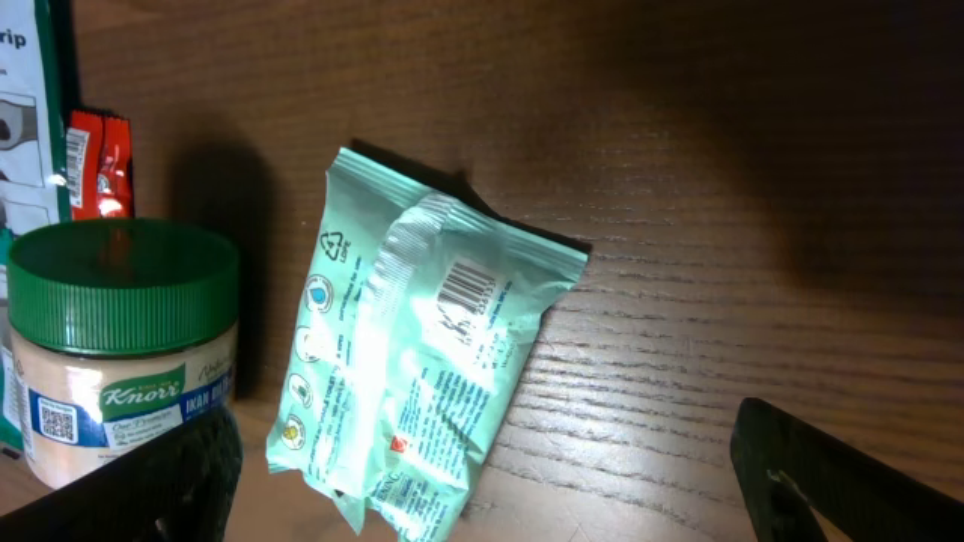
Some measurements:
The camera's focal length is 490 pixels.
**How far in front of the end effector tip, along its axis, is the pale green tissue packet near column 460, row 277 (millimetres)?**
Approx. 54 mm

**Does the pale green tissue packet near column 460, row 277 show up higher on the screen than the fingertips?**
Yes

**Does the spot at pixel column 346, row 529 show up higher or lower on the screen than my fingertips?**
Lower

